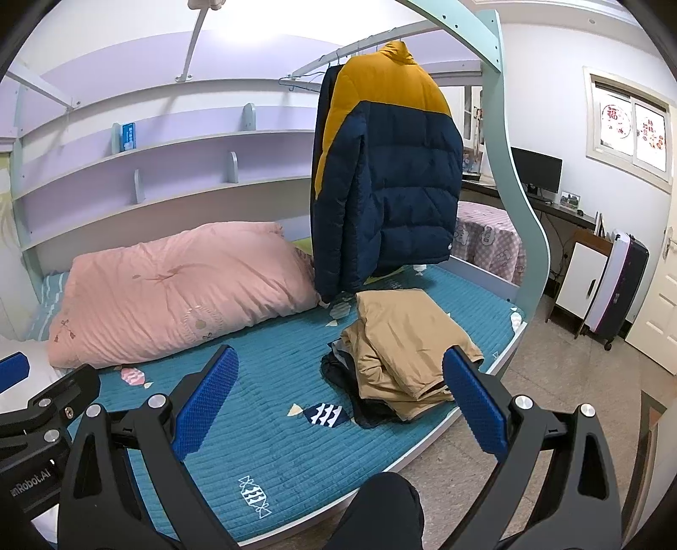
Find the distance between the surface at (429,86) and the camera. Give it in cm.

62.4 centimetres

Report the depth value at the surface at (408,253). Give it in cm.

85.5 centimetres

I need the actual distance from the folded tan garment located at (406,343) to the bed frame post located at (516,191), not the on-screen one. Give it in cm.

71.7 centimetres

